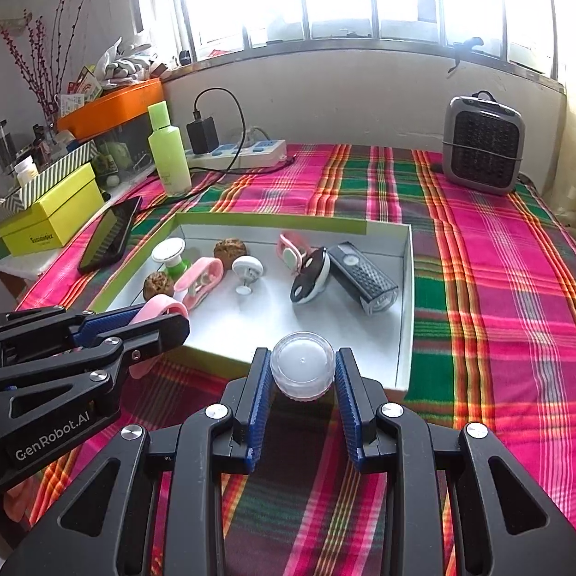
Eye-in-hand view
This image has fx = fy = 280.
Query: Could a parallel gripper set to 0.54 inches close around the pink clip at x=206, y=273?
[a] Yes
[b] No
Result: b
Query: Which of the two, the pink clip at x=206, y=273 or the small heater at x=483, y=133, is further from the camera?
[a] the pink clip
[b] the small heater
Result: b
